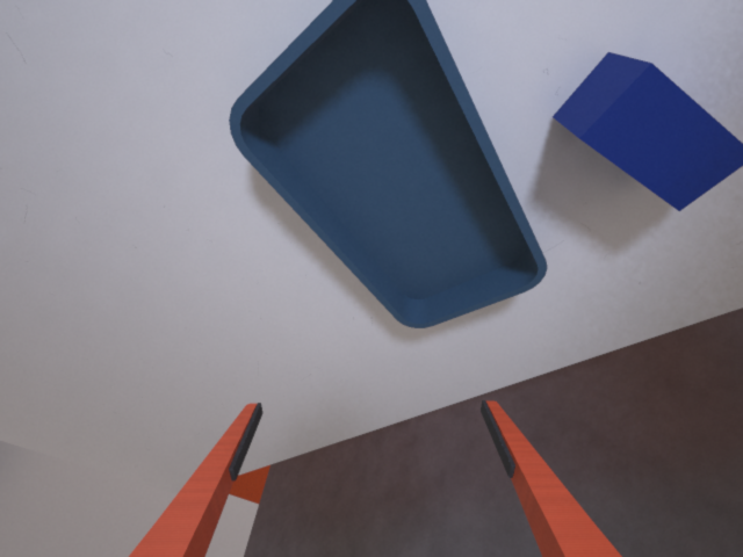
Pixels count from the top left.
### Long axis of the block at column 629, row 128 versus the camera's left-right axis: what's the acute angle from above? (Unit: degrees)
about 28°

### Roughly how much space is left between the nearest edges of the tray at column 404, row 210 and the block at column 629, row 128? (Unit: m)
about 0.035 m

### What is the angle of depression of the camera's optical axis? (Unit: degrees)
about 49°

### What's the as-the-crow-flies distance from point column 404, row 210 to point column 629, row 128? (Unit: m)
about 0.128 m

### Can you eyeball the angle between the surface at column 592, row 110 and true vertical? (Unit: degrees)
about 0°

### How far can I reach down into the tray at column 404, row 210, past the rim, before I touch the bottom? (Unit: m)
about 0.029 m

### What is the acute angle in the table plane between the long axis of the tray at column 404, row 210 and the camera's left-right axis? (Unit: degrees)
about 54°

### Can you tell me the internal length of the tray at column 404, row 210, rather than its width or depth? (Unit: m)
about 0.193 m

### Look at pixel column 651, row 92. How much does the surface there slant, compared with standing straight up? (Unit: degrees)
about 90°

